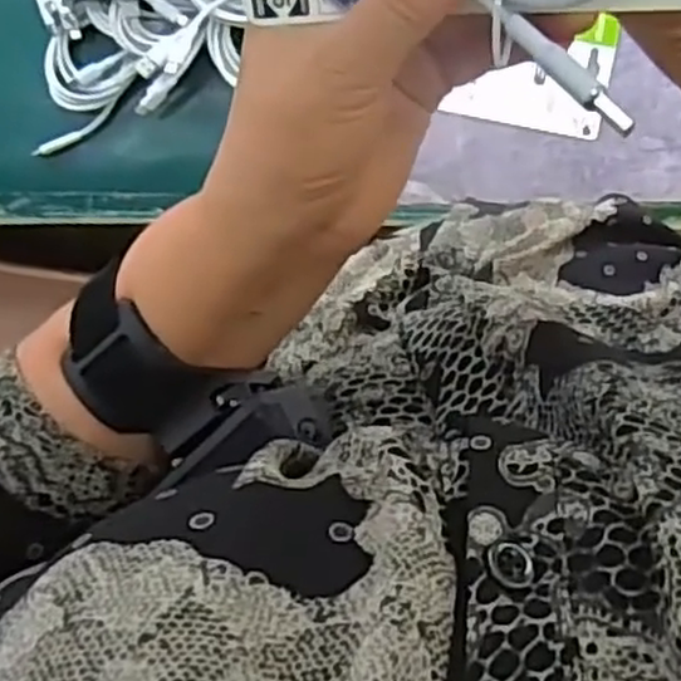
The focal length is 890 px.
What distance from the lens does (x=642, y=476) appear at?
211mm

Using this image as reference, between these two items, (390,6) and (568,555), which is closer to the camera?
(568,555)

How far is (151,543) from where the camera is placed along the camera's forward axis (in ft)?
0.702

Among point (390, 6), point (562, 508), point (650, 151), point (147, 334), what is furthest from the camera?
point (650, 151)

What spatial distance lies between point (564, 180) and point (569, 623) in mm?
469

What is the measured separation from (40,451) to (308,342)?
0.470 ft

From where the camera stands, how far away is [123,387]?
1.011ft

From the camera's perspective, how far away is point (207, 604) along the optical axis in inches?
7.85

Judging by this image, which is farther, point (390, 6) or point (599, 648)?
point (390, 6)

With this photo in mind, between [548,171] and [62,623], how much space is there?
1.639ft

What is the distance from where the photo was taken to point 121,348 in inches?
11.74

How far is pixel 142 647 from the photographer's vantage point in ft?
0.639

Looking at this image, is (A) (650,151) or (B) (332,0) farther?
(A) (650,151)

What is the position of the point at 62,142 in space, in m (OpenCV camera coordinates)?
(-0.216, -0.157, 0.714)

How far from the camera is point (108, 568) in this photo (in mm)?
212

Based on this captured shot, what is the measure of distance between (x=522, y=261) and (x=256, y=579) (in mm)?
261

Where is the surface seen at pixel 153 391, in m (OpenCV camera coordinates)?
(-0.062, 0.016, 0.314)

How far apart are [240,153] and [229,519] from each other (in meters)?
0.112

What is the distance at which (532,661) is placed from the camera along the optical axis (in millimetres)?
195

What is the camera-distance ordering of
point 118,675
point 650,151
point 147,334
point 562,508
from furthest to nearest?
point 650,151 → point 147,334 → point 562,508 → point 118,675

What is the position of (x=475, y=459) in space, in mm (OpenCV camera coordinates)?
(35, 30, 229)

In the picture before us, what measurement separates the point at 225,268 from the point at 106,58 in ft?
1.554

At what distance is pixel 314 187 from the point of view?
0.268m
